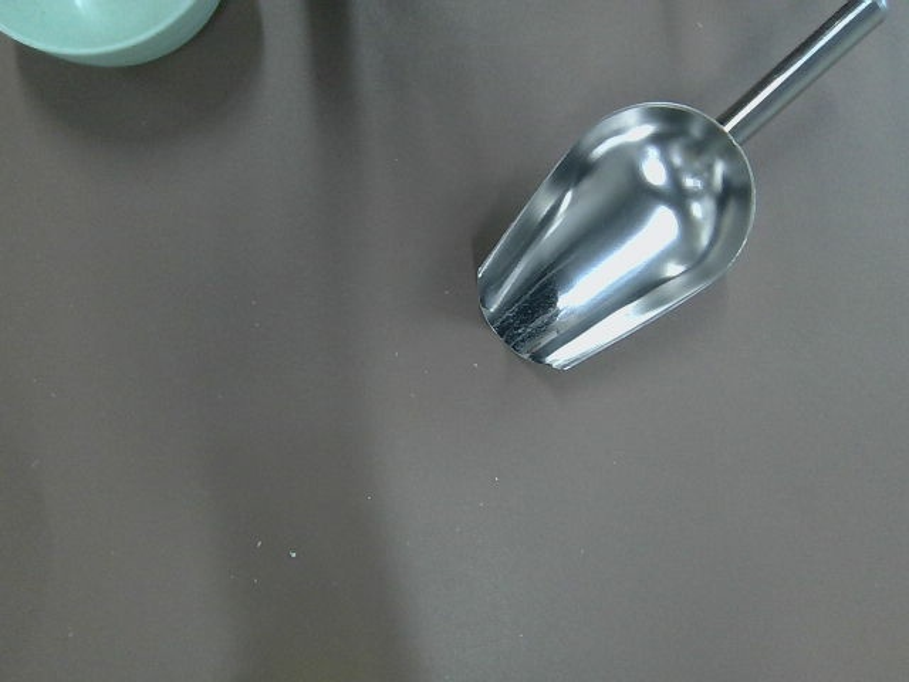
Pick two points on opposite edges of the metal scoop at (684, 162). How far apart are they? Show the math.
Actual span ≈ 8.4 cm
Endpoints: (629, 107), (751, 228)
Span in the image = sqrt((751 - 629)^2 + (228 - 107)^2) = 172 px
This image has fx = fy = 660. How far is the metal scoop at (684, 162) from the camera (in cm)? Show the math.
Depth = focal length * actual span / span in the image = 660 * 8.4 / 172 = 32.2 cm
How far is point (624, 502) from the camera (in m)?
0.357
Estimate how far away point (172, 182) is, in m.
0.357
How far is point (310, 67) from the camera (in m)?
0.359
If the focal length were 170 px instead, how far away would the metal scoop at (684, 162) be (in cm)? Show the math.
Depth = focal length * actual span / span in the image = 170 * 8.4 / 172 = 8.3 cm
